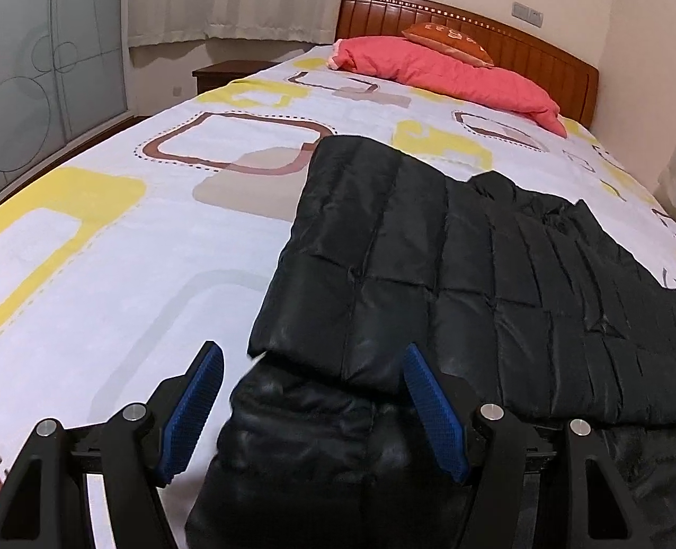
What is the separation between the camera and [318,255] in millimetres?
169

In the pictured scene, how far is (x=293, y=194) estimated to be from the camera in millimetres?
314

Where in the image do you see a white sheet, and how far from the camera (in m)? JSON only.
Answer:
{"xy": [103, 241], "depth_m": 0.228}

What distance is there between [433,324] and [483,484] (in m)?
0.111

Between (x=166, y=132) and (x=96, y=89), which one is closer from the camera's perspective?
(x=166, y=132)

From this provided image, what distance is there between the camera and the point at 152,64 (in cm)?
147.2

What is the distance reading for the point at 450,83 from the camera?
2.999 ft

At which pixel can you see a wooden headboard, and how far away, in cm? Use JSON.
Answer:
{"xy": [516, 40], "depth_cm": 108.2}

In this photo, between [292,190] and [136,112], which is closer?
[292,190]

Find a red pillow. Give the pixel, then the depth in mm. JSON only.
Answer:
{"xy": [442, 72], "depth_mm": 925}

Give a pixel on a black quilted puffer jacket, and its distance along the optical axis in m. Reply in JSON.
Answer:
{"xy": [500, 284], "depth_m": 0.189}

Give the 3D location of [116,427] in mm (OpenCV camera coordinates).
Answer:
(-54, 39, 61)

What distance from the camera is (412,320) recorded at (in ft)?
0.521

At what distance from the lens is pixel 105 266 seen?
0.209m

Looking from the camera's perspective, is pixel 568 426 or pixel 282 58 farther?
pixel 282 58

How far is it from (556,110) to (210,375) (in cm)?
131.3

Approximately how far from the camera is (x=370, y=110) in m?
0.596

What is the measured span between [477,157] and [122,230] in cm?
51.4

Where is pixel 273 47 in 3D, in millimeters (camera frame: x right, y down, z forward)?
(-304, -1142, 1353)

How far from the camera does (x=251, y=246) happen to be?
0.818 feet

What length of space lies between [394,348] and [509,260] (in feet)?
0.390
